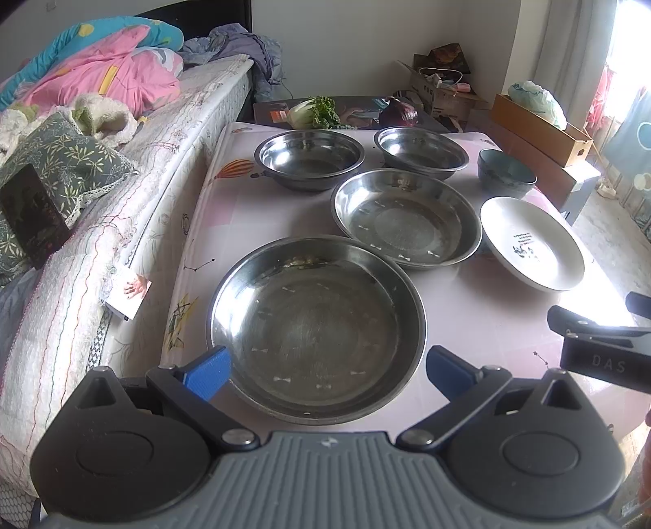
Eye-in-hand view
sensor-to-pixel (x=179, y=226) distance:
56 centimetres
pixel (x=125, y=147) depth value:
48 centimetres
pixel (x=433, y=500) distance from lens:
4 centimetres
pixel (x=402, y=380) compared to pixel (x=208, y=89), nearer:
Pixel (x=402, y=380)
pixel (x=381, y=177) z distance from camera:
43 centimetres
